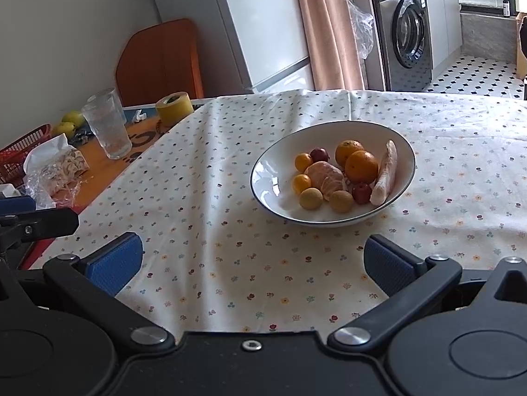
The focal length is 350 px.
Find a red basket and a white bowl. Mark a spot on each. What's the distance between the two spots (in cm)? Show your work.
Red basket: at (10, 171), depth ~ 74.0 cm
White bowl: at (273, 174), depth ~ 46.7 cm
Offset in the image plane ~ 65.7 cm
Depth offset = 74.0 - 46.7 = 27.3 cm
Total distance = sqrt(offset in the image plane**2 + depth offset**2) = sqrt(65.7**2 + 27.3**2) = 71.1 cm
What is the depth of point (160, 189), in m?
0.541
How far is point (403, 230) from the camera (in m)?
0.345
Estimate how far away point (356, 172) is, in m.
0.401
